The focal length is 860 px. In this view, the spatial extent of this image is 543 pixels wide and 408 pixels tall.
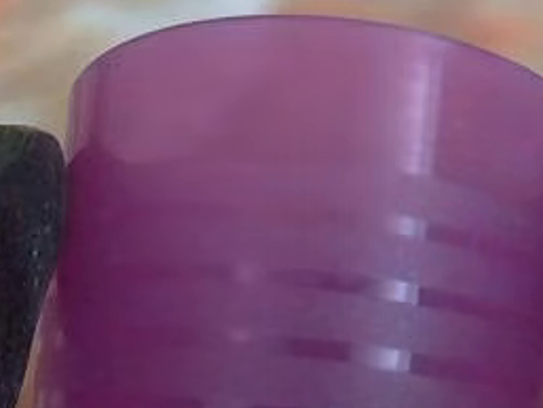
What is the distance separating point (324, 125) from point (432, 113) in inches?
0.46

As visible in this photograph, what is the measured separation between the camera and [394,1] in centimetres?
18.4

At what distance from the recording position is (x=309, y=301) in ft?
0.284

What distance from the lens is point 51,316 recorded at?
0.106m

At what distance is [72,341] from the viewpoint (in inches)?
3.90

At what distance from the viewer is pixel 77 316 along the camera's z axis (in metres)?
0.099

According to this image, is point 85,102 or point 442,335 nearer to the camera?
point 442,335

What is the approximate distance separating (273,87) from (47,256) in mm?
33

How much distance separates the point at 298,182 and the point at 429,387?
0.078 feet

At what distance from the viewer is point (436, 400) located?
0.285 feet

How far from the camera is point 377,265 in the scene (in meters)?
0.087

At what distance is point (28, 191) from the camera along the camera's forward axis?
91 millimetres

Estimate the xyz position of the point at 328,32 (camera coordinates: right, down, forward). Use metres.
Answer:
(0.006, -0.019, 0.092)

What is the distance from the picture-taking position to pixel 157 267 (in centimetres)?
9.2

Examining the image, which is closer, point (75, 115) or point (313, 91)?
point (313, 91)

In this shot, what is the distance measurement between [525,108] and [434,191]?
0.017 m

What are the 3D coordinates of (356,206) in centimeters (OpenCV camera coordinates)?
(0.9, 0.0, 8.8)

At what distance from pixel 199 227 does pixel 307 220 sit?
0.038ft

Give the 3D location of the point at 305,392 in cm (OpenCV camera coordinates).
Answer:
(0.3, 1.8, 8.5)

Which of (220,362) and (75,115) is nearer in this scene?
(220,362)
